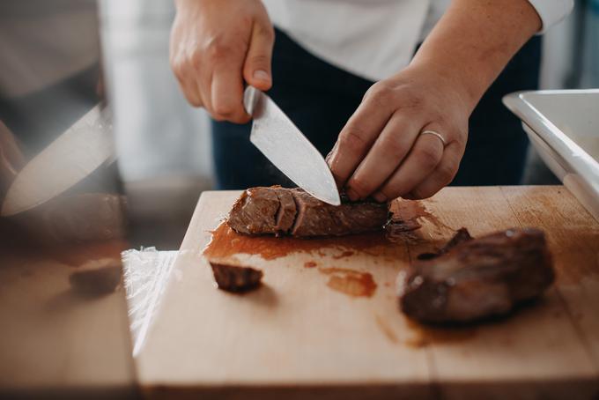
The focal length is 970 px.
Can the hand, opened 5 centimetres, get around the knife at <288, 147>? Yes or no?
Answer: Yes.
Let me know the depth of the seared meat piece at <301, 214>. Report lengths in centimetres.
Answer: 87.3
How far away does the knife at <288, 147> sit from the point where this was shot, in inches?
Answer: 34.9
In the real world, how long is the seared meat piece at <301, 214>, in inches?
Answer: 5.6
